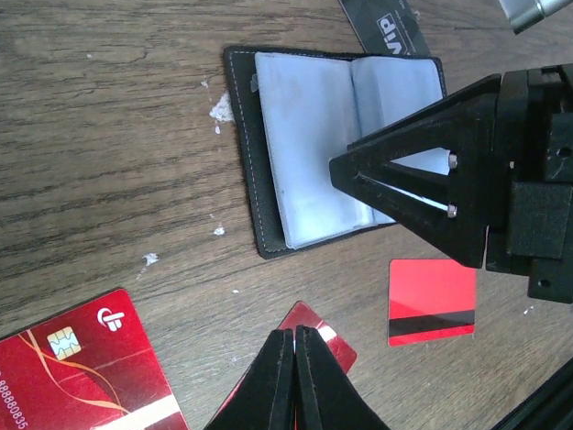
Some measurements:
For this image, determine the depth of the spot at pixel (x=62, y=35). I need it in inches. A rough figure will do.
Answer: 6 inches
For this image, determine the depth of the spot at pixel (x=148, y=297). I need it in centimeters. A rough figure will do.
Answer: 16 centimeters
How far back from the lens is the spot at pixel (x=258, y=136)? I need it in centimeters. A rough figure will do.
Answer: 18 centimeters
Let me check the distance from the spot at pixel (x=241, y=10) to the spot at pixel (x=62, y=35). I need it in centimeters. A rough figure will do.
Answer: 8 centimeters
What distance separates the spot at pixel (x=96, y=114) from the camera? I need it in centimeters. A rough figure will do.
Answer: 15 centimeters
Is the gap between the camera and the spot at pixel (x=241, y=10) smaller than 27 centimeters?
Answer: yes
